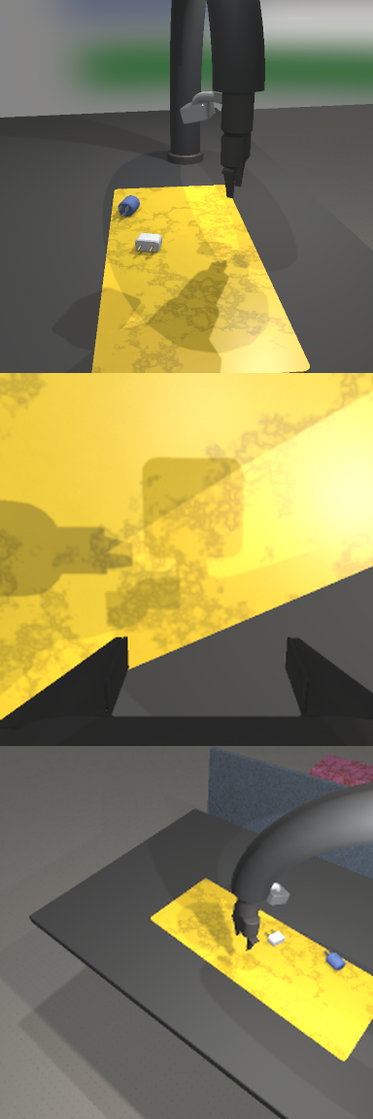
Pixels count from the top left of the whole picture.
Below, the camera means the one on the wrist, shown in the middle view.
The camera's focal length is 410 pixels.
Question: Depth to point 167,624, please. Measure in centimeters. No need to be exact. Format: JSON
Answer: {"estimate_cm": 22}

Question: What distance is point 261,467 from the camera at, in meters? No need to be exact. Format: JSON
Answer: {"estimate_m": 0.20}

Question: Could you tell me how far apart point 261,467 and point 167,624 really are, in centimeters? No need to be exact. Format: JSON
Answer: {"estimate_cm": 9}

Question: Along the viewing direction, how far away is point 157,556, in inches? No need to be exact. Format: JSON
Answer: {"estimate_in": 8}

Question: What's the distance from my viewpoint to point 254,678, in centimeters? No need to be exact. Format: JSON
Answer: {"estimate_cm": 23}

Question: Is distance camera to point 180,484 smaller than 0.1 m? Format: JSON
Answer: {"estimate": false}

